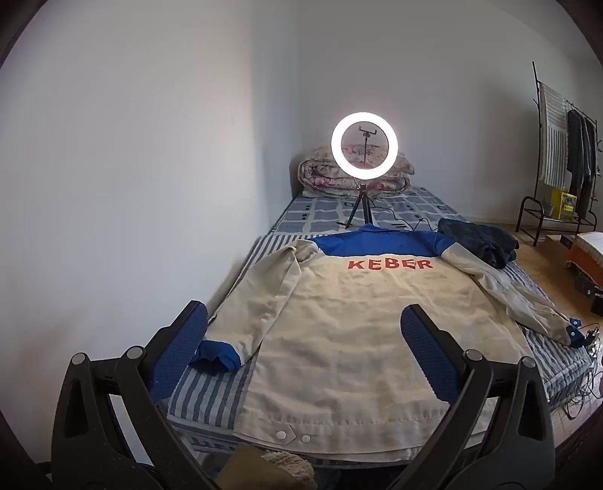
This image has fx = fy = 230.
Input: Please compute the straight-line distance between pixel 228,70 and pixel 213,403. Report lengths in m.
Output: Around 0.830 m.
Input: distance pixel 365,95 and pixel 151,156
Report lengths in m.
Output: Around 1.868 m.
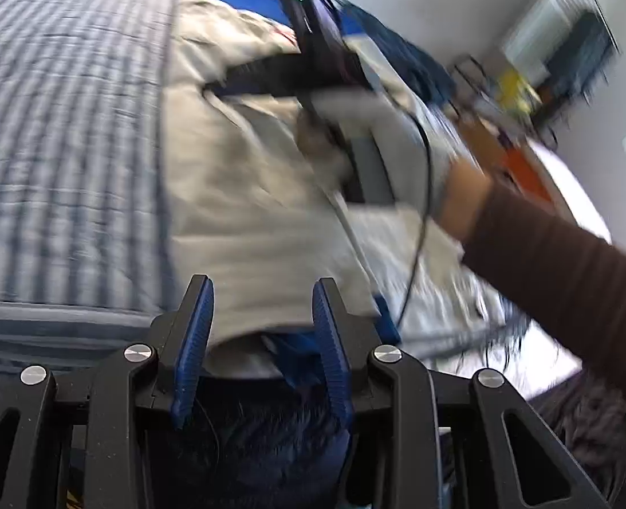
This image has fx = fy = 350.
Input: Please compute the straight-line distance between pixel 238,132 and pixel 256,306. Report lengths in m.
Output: Around 0.189 m.
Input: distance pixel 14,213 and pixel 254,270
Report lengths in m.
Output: Around 0.181 m.
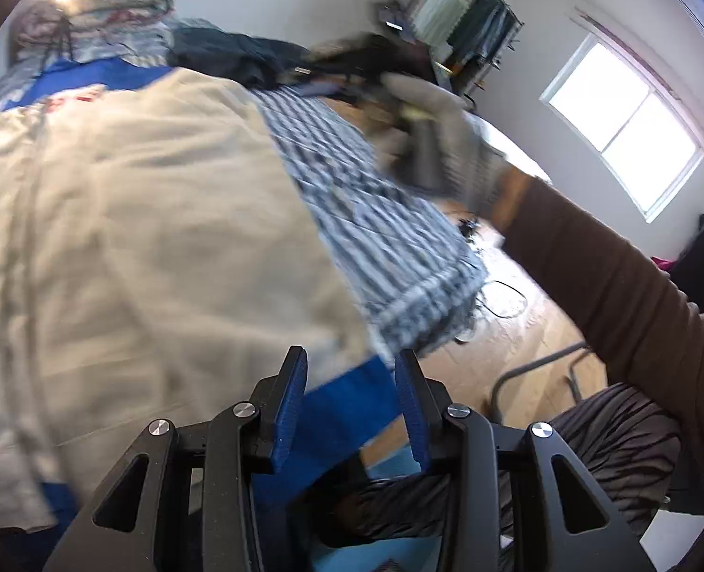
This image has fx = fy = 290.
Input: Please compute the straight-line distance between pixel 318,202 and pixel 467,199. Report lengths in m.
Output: Around 0.161 m.
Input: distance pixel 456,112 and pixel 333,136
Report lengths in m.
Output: Around 0.276 m.
